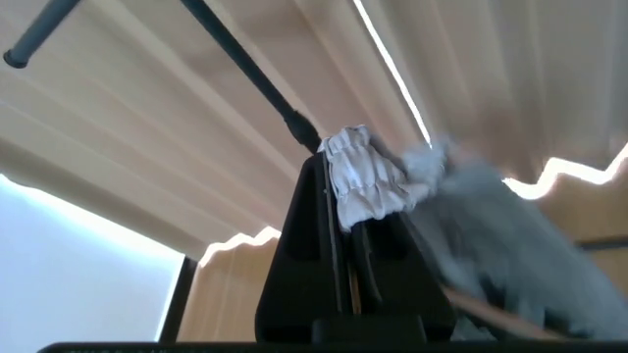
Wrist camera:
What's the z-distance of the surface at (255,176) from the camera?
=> 43.7 inches or so.
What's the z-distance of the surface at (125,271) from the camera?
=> 53.6 inches or so.
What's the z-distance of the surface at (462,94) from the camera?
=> 29.5 inches or so.
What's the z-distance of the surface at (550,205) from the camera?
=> 36.8 inches or so.
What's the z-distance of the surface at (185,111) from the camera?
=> 34.8 inches or so.
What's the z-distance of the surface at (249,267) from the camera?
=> 58.2 inches or so.
